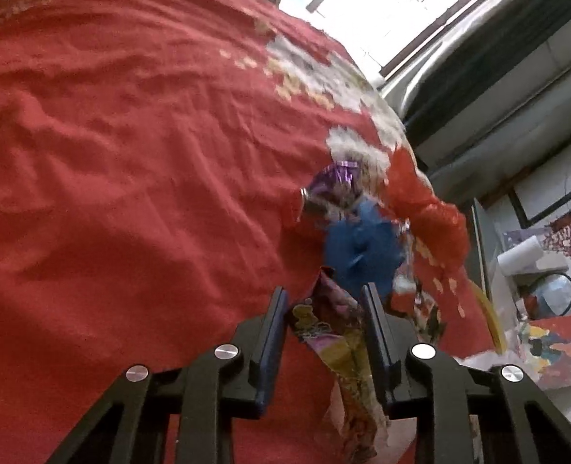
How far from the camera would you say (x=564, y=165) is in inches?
46.77

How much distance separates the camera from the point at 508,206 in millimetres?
1503

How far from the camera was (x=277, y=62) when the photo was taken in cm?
32.5

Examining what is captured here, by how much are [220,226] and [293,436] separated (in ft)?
0.400

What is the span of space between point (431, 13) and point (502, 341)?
2221 mm

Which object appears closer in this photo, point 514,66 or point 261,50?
point 261,50

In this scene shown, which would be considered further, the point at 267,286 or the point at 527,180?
the point at 527,180

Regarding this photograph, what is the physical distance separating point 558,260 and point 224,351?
1.457 meters

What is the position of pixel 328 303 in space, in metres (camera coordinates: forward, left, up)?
(0.118, -0.017, -0.029)

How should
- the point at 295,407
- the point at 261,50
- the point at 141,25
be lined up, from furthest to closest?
the point at 261,50 → the point at 141,25 → the point at 295,407

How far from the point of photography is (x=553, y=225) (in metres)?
0.976

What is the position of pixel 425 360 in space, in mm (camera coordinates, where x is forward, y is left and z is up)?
(70, -37, -36)

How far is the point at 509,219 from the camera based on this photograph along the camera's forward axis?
1.440 metres

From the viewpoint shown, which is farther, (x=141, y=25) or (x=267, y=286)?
(x=141, y=25)

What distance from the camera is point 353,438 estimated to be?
0.348 ft

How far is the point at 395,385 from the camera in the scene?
0.069 metres

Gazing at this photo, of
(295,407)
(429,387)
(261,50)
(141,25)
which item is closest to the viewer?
(429,387)

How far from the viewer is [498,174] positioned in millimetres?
1519

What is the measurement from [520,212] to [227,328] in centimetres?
189.0

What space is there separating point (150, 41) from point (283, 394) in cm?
28.8

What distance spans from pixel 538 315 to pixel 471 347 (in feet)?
3.202

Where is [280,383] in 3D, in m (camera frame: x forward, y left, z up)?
(0.141, 0.004, -0.079)

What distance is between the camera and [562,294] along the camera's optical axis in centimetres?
79.2
